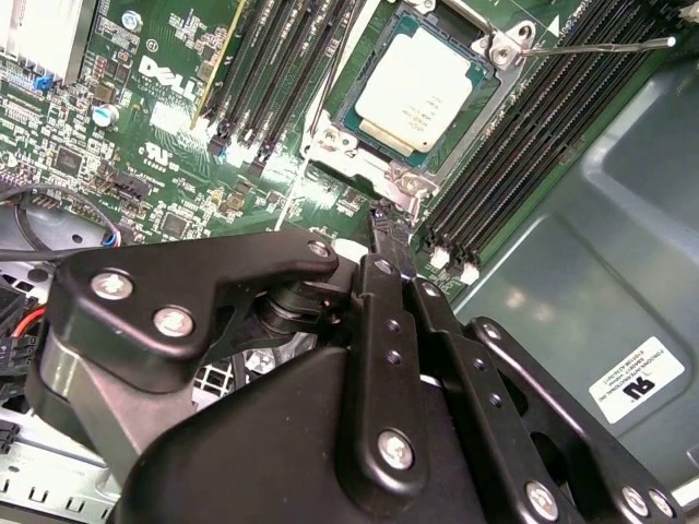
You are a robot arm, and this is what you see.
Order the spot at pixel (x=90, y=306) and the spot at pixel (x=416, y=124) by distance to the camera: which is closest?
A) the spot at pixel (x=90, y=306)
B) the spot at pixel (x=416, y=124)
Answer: A
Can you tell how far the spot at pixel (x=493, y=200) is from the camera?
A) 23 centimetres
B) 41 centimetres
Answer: A
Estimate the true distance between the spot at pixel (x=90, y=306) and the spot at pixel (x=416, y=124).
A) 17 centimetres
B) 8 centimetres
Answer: A
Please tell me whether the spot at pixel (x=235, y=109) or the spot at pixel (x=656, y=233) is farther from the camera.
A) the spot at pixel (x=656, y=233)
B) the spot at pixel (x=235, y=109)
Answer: B
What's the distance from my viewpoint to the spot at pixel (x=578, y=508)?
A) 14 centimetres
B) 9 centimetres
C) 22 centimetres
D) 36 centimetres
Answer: B
